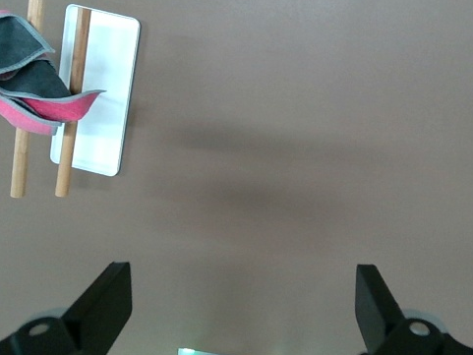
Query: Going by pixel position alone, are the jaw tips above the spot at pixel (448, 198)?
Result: no
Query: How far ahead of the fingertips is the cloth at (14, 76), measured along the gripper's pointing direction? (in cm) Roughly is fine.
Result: 25cm
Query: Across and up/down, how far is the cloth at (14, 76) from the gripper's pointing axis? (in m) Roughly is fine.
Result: left: 0.26m; up: 0.10m
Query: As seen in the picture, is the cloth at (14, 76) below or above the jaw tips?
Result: above
